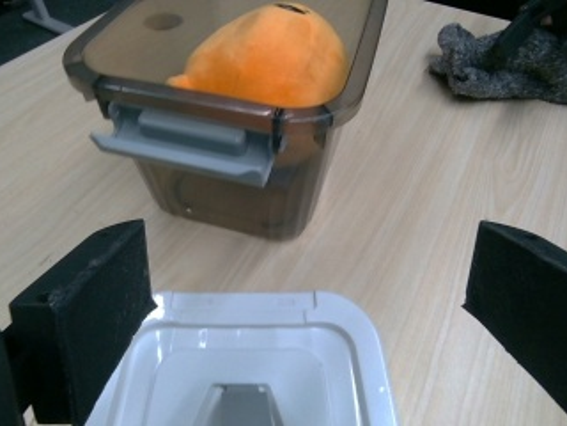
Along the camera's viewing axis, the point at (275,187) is 0.235 meters out.
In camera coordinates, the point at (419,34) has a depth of 0.498 meters.
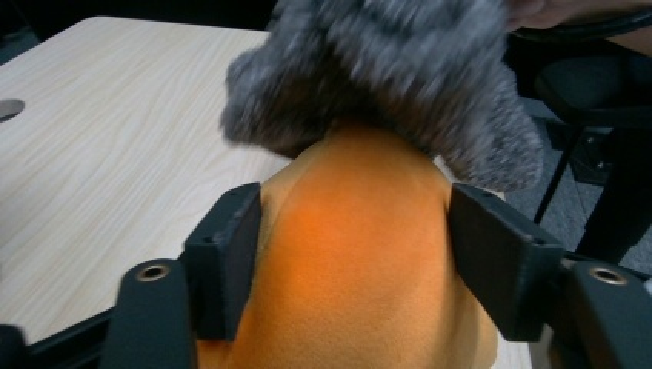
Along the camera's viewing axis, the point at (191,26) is 0.496 meters out.
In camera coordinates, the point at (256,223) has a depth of 0.091 meters.
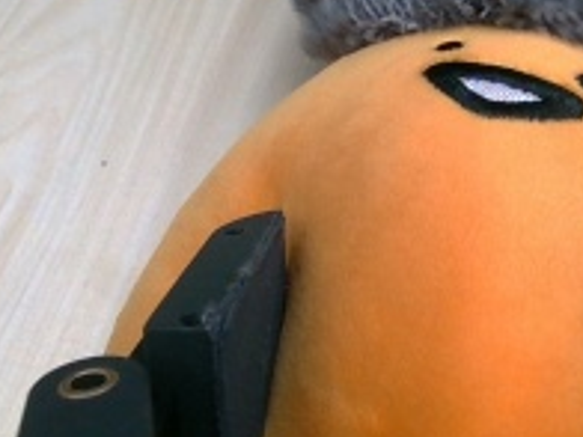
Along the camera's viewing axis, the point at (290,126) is 0.105 meters out.
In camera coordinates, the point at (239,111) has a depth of 0.227 meters.
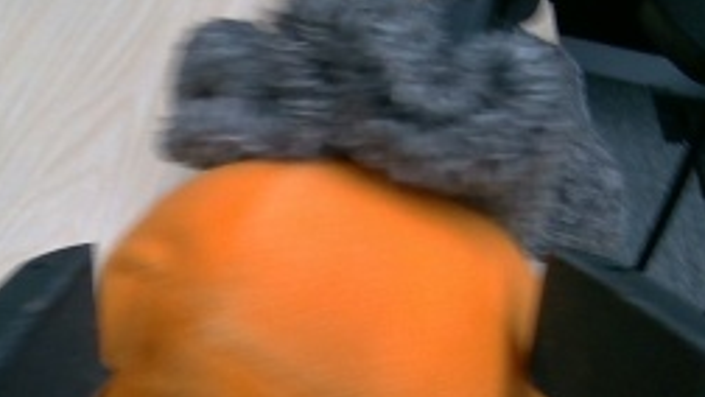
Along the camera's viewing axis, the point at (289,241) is 0.114 meters out.
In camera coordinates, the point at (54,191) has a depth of 0.273 meters.
